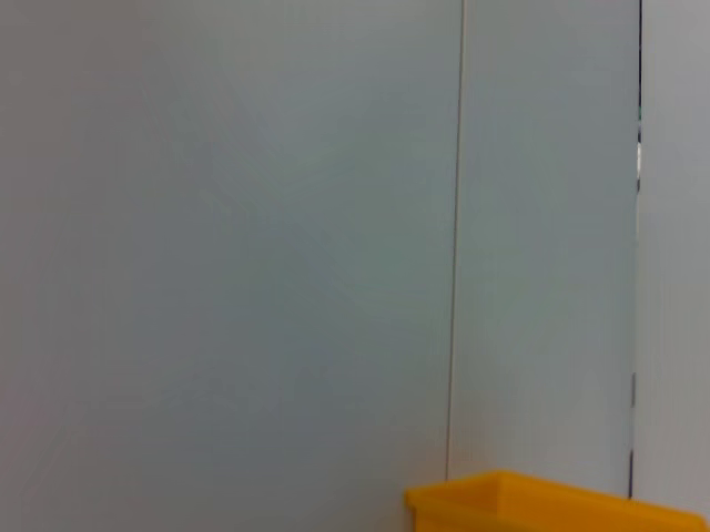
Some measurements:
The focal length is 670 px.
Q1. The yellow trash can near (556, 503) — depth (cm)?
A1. 58.9 cm.

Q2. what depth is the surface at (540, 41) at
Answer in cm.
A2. 70.8 cm.

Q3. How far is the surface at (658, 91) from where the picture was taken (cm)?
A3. 86.3 cm.

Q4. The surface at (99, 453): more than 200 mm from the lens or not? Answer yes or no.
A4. Yes.

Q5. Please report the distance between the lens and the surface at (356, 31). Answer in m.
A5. 0.507 m.

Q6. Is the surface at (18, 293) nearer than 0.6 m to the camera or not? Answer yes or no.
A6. Yes.

